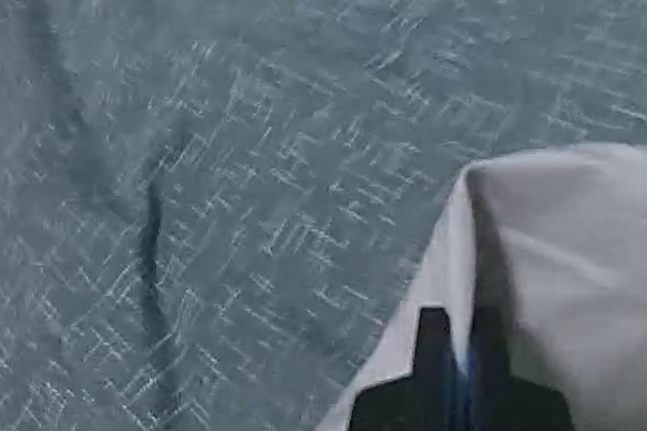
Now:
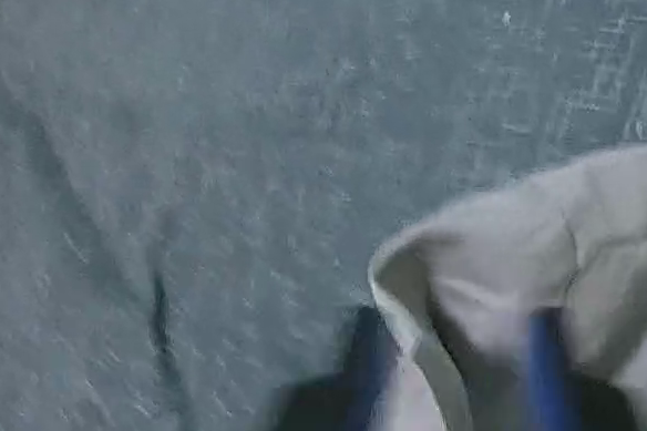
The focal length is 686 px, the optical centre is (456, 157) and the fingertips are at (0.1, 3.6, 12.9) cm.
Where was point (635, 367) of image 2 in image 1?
out of view
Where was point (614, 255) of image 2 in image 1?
out of view
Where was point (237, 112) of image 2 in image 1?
[284, 22]
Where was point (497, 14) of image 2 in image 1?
out of view
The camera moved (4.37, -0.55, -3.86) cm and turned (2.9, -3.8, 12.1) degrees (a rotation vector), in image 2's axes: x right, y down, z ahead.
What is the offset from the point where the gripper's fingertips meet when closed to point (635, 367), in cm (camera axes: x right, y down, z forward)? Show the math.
Match in image 1: out of view, so can't triangulate
Estimated depth ≈ 17.8 cm
Right of the camera ≈ 4.9 cm
Down from the camera ≈ 5.8 cm
From the fingertips = (right, down, depth) - fingertips = (4.9, 5.8, 17.8) - (0.1, 3.6, 12.9) = (4.8, 2.2, 4.9) cm
If I closed now, would that point be between the fingertips? no
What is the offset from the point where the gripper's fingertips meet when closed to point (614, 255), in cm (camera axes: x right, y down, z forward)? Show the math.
Match in image 1: out of view, so can't triangulate
Estimated depth ≈ 17.7 cm
Right of the camera = (x - centre x) · depth / focal length = (614 - 456) · 17.7 / 686 = 4.1 cm
Down from the camera = (y - centre y) · depth / focal length = (255 - 157) · 17.7 / 686 = 2.5 cm
From the fingertips = (right, down, depth) - fingertips = (4.1, 2.5, 17.7) - (0.1, 3.6, 12.9) = (4.0, -1.1, 4.8) cm
If I closed now, would that point be between the fingertips? no
